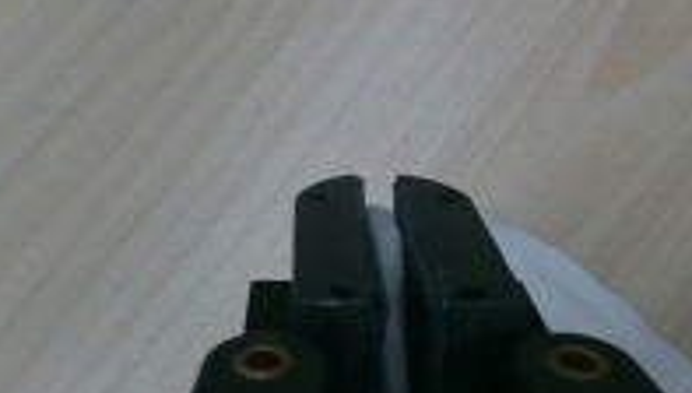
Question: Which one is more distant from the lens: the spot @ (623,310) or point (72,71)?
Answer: point (72,71)

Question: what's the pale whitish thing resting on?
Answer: a light wood-grain surface

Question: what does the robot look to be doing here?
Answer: It seems to be gripping or picking up a pale white object from a wooden surface.

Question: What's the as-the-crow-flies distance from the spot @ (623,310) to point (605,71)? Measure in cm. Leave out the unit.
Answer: 6.1

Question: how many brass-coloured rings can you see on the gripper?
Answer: There are two brass-coloured rings.

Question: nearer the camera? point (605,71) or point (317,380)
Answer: point (317,380)

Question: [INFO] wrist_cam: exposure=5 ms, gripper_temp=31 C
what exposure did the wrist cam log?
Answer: The logged exposure is 5 ms.

